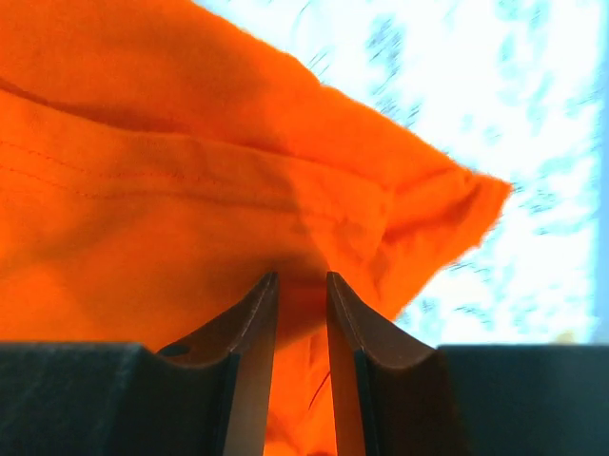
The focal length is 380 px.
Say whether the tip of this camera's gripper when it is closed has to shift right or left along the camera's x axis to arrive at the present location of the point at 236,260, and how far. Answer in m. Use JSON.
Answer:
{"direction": "left", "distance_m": 0.026}

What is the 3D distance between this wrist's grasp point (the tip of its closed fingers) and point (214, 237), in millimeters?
38

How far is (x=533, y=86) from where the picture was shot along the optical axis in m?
0.179

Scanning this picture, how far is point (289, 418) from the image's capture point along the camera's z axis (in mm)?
169

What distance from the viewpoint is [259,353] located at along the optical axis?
9.1 cm

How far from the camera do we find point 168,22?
4.53 inches

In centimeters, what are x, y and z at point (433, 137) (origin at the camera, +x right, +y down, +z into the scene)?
(5.8, -4.3, 16.8)

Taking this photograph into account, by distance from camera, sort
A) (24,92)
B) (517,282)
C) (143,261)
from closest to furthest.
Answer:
(24,92)
(143,261)
(517,282)

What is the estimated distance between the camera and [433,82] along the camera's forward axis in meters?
0.158

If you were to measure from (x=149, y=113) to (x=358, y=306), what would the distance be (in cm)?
9.3

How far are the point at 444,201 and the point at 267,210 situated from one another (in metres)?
0.083

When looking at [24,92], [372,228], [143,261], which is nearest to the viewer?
[24,92]

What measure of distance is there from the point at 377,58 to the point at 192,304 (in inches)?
4.72

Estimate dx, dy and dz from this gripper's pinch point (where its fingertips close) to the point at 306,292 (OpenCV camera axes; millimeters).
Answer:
(2, 7, 12)

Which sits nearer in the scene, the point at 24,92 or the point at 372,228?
the point at 24,92

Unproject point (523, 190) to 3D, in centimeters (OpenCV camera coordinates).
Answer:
(11.9, -2.3, 20.1)

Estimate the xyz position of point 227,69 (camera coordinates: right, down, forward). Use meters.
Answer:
(-0.026, -0.055, 0.126)

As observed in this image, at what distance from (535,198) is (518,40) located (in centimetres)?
8.5

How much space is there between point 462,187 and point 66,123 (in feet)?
0.522

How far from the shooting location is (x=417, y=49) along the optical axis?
0.150m

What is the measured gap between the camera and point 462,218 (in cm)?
17.6

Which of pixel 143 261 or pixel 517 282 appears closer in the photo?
pixel 143 261

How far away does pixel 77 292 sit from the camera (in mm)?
133

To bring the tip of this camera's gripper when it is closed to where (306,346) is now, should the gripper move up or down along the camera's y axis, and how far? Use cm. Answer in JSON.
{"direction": "down", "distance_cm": 3.1}

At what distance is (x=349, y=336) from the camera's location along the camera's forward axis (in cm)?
8.2

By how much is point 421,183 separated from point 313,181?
0.050 m

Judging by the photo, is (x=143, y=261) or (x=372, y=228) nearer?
(x=143, y=261)
